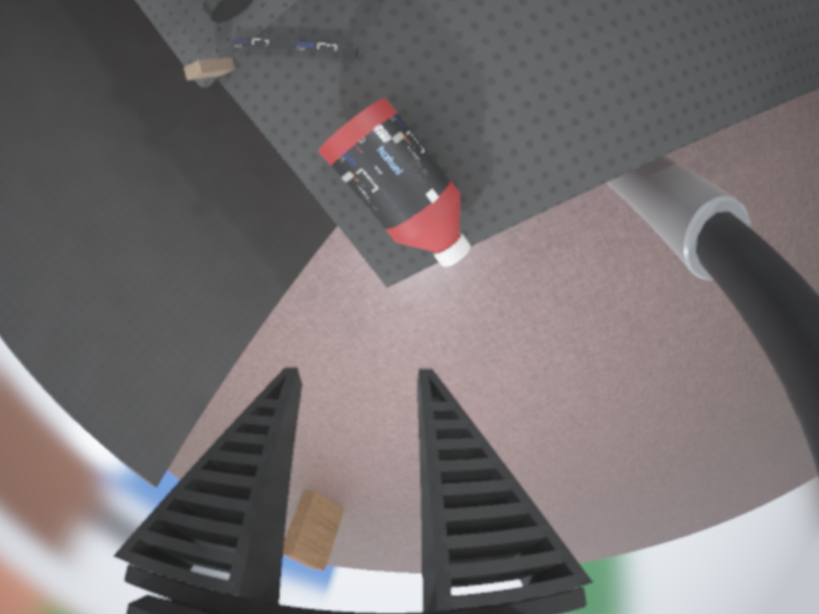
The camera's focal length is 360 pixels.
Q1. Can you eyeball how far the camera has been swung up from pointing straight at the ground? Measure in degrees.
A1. 37°.

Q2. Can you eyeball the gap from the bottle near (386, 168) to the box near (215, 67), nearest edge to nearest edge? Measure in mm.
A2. 125 mm.

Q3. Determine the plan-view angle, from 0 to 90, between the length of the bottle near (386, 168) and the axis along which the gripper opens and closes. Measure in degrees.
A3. 51°.

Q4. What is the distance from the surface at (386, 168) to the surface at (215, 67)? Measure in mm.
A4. 183 mm.

